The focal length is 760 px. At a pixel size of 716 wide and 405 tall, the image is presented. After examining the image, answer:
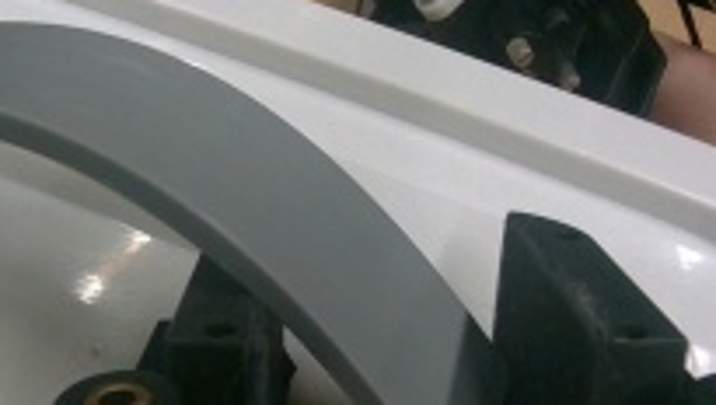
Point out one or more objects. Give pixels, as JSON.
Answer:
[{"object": "grey handle", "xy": [158, 158]}, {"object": "white box lid", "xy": [696, 211]}]

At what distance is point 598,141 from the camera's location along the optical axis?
6.27 inches

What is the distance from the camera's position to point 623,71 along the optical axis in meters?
0.218

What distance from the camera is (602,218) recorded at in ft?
0.516

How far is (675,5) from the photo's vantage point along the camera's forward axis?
0.413 metres

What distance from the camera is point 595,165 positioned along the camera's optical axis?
0.157 m

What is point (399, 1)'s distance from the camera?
0.927ft

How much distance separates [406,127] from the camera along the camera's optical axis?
16.4cm

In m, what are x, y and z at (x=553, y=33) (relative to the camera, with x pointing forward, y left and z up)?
(0.214, -0.053, 0.046)

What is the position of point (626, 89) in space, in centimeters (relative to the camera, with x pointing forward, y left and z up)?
(22.0, -7.5, 3.2)

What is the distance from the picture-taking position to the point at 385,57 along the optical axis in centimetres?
16.4
